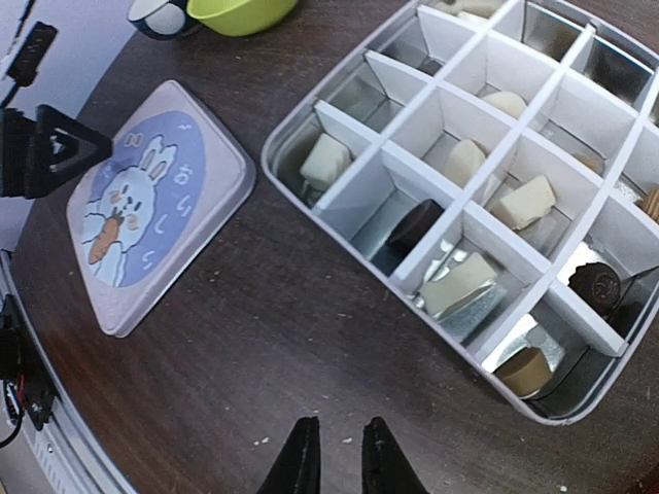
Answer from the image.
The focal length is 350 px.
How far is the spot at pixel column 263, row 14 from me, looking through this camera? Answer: roughly 24.3 centimetres
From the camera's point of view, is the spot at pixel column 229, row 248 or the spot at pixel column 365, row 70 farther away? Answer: the spot at pixel column 229, row 248
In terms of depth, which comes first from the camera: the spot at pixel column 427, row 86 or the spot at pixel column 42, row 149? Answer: the spot at pixel column 427, row 86
